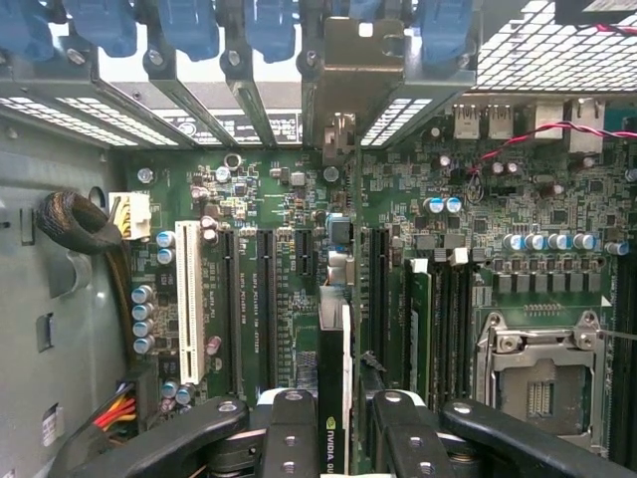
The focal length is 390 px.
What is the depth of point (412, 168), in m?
0.214
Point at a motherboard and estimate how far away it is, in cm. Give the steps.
Position in the image: (476, 261)
Opposite edges: (131, 250), (616, 290)
Size in the image = √((616 − 131)² + (290 − 250)²) = 487 px
Actual size ≈ 27.6 cm
Distance = focal length × actual size / size in the image = 390 × 27.6 / 487 = 22.1 cm
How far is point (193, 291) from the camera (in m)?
0.205
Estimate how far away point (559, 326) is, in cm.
22.4
